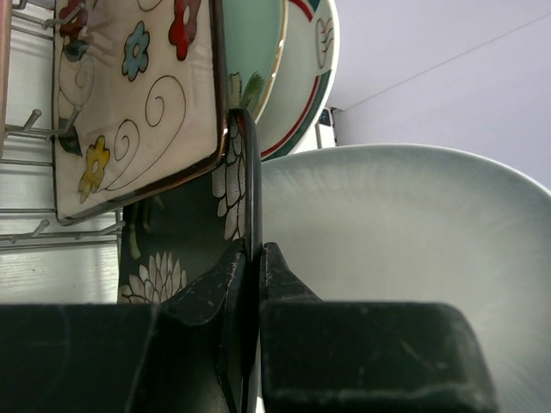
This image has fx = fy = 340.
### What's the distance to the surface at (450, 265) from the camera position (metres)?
0.206 m

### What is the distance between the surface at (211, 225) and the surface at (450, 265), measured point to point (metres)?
0.148 m

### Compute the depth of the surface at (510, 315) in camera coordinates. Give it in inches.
7.2 in

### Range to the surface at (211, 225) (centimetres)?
16.6 cm

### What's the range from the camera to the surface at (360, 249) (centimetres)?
24.2 cm

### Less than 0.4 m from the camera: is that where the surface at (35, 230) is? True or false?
True

